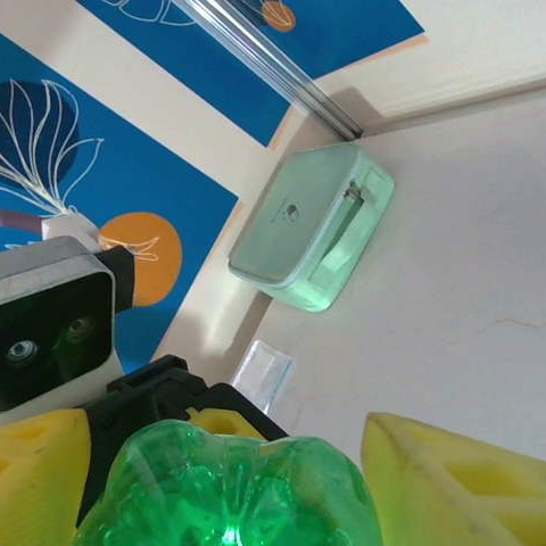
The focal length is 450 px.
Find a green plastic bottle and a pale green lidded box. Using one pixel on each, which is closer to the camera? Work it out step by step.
Green plastic bottle: pixel (229, 490), depth ≈ 8.4 cm
Pale green lidded box: pixel (314, 228), depth ≈ 64.9 cm
Depths: 8.4 < 64.9
Closer to the camera: green plastic bottle
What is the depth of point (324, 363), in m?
0.63
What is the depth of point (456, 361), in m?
0.47
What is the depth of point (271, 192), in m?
0.81
